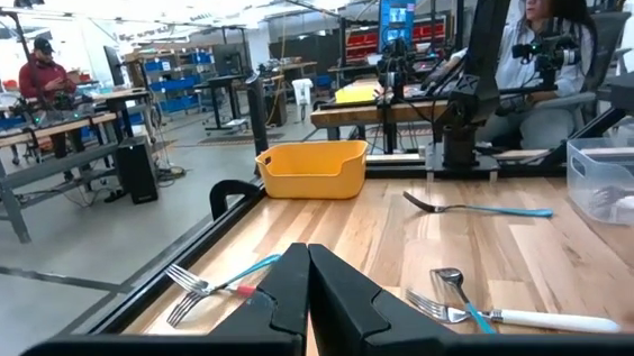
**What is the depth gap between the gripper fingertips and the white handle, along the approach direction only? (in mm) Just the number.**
163

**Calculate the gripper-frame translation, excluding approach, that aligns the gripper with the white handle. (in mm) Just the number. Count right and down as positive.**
(230, 154)

